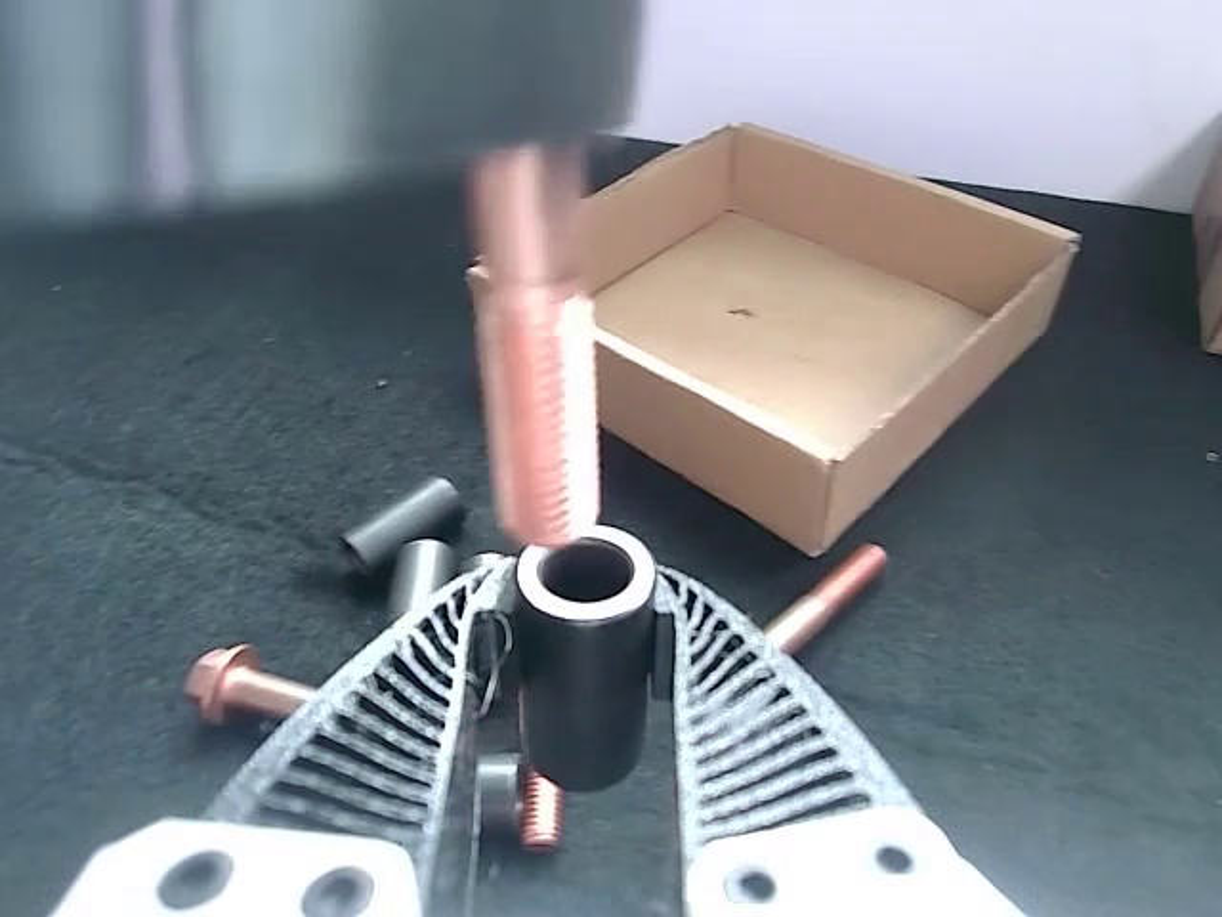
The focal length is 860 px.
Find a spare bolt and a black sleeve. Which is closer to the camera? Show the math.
Spare bolt: at (235, 679), depth ≈ 22.3 cm
Black sleeve: at (581, 671), depth ≈ 12.5 cm
Comparison: 12.5 < 22.3
Closer: black sleeve
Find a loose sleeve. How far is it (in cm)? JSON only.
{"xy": [400, 518], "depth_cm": 25.6}
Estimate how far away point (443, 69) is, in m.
0.055
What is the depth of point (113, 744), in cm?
22.5
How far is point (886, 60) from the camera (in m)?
0.418
